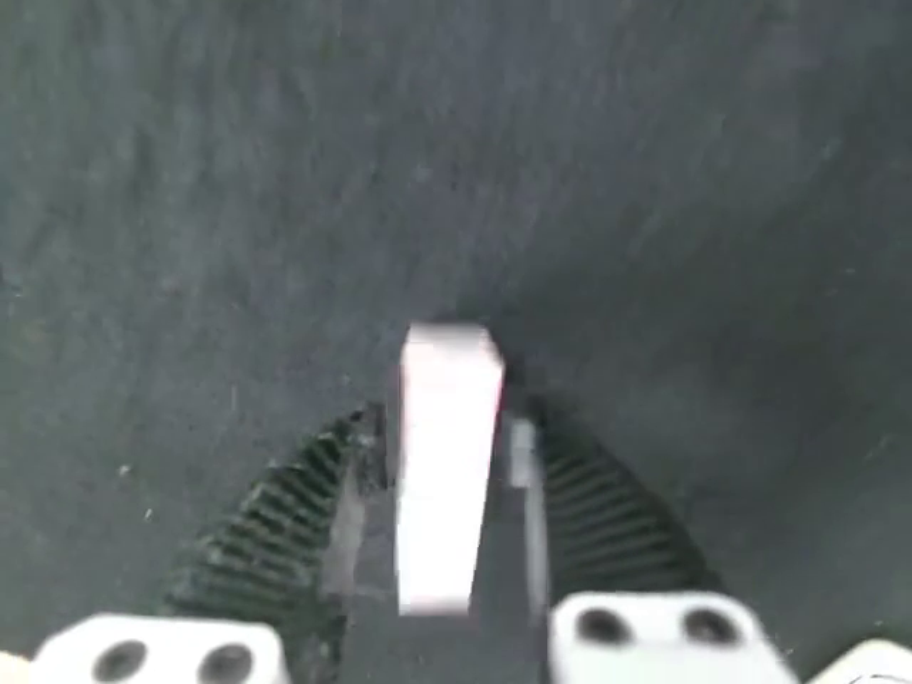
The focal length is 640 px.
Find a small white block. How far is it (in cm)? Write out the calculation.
Location: (449, 492)
Edge pixels: (398, 468), (490, 472)
Apparent size = √((490 − 398)² + (472 − 468)²) = 92 px
Physical size ≈ 1.8 cm
Depth = focal length × physical size ÷ apparent size = 640 × 1.8 ÷ 92 = 12.5 cm
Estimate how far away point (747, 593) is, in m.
0.16
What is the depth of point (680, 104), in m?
0.11
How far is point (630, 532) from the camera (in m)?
0.09
